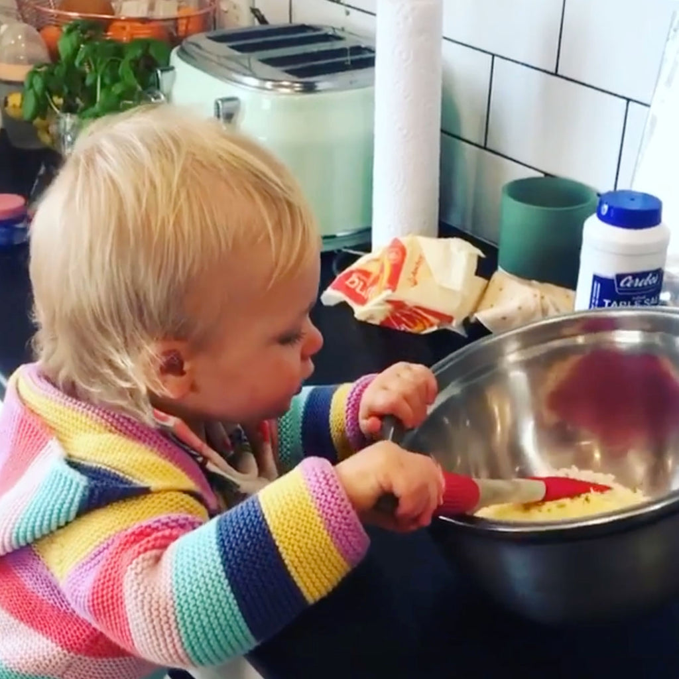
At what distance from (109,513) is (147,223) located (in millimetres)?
174

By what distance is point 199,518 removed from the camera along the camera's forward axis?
27.4 inches

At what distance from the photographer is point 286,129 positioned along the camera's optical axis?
3.71ft

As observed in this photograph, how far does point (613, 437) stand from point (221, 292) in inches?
13.9

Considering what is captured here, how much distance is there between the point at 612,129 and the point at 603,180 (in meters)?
0.05

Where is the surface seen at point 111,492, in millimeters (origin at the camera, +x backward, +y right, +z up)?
(-669, -136, -91)

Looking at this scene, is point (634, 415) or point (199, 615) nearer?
point (199, 615)

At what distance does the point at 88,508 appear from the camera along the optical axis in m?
0.67

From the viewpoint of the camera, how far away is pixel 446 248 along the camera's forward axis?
1.05 m

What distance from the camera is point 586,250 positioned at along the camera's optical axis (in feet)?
2.94

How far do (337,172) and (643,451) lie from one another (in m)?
0.47

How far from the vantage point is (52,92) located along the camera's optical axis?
1.35 m

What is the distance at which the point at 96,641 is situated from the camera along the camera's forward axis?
721 millimetres

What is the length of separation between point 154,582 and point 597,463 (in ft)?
1.25

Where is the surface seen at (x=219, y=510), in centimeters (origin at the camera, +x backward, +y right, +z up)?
(-77, -8, -12)

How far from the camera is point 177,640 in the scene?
0.64 meters

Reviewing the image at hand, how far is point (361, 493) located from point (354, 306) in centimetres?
42

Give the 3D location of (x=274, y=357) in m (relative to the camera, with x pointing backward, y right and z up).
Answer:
(-0.72, -0.04, -0.01)

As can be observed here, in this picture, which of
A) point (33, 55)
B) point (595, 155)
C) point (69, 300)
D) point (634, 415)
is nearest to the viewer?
point (69, 300)

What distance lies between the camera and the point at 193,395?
28.7 inches

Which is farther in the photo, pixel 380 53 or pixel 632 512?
pixel 380 53

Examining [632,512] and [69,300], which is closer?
[632,512]

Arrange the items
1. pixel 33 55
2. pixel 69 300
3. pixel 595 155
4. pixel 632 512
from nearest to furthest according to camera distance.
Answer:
pixel 632 512 < pixel 69 300 < pixel 595 155 < pixel 33 55
